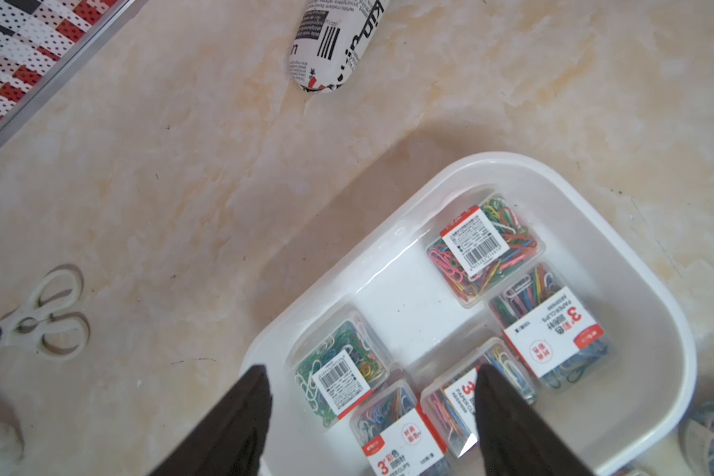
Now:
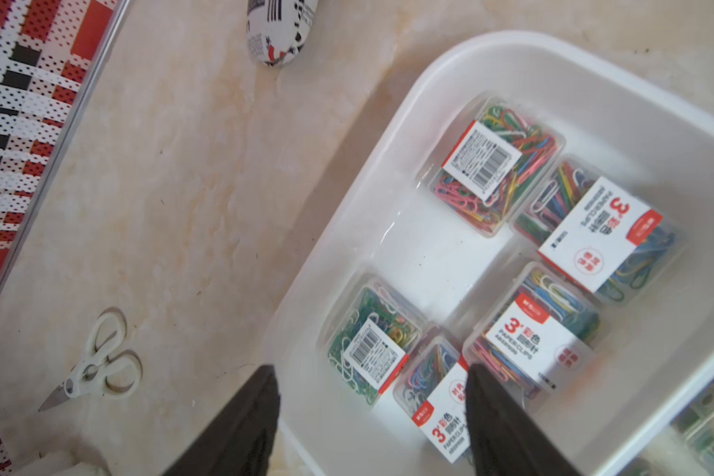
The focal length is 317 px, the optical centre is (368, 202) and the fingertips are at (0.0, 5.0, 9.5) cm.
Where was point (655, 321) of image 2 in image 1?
[580, 412]
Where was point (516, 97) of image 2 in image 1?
[514, 198]
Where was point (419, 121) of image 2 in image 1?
[435, 196]
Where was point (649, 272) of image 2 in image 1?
[583, 371]
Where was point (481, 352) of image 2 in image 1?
[435, 403]
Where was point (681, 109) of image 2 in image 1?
[637, 263]
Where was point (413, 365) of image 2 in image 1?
[373, 400]
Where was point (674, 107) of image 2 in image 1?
[633, 260]
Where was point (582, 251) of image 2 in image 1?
[538, 341]
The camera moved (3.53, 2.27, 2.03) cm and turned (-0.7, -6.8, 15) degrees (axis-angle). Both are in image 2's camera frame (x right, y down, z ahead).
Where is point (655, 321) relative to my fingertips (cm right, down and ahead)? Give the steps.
Same point in image 1: (580, 412)
Lens distortion: small, but non-square pixels can throw off triangulation
Estimated depth ≈ 15.7 cm
Right of the camera ≈ 14.2 cm
Down from the camera ≈ 5.6 cm
From the fingertips = (right, down, depth) - fingertips = (14.2, 5.6, 15.7) - (0.0, 5.0, 9.5) = (14.2, 0.6, 6.2) cm
Between the fingers? no
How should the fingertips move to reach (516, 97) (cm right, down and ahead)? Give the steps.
Same point in image 1: (514, 198)
Lens distortion: small, but non-square pixels can throw off triangulation
Estimated depth ≈ 18.2 cm
Right of the camera ≈ 8.5 cm
Down from the camera ≈ -5.6 cm
From the fingertips = (right, down, depth) - fingertips = (8.5, -5.6, 18.2) - (0.0, 5.0, 9.5) = (8.5, -10.6, 8.7) cm
Between the fingers? no
